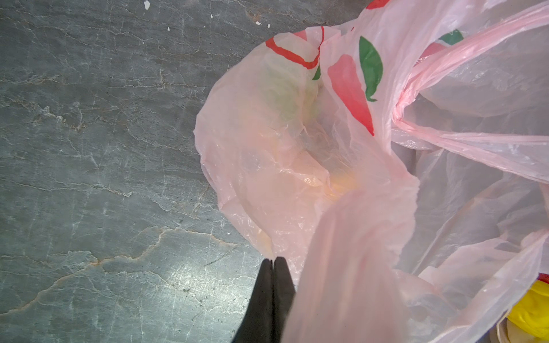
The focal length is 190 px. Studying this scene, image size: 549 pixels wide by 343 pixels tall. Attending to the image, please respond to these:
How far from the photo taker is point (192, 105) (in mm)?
225

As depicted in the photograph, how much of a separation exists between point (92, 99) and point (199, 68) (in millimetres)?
115

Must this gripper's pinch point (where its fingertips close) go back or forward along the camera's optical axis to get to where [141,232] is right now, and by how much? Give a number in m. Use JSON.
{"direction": "forward", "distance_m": 0.105}

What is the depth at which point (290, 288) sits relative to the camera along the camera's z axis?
0.074 m

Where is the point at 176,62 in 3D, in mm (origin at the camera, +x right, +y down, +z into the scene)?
(-115, -112, 225)

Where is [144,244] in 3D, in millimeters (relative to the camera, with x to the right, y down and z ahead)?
(-135, 78, 200)

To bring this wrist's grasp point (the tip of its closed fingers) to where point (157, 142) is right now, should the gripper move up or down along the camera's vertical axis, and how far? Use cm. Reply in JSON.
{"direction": "up", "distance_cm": 7.4}

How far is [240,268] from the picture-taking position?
8.63 inches

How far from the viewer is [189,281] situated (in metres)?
0.206

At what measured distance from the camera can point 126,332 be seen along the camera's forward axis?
189mm

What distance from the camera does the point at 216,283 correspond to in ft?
0.695

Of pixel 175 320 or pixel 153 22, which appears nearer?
pixel 175 320

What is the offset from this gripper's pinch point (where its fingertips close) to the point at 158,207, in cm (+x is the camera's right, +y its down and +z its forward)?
(-12.4, -0.7, 11.1)

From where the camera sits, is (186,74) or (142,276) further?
(186,74)

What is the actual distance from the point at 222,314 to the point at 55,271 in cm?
16.4

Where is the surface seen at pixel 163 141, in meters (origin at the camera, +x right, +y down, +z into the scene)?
(-0.123, -0.024, 0.214)

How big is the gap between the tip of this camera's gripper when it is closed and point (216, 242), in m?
0.141

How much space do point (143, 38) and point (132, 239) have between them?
8.26 inches

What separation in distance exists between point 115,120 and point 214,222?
147mm

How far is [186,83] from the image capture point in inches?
8.88

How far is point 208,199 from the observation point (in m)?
0.219

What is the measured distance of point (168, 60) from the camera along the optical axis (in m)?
0.224

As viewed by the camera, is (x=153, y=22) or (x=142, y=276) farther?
(x=153, y=22)

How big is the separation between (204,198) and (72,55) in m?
0.197

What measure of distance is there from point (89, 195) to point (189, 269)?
123 millimetres
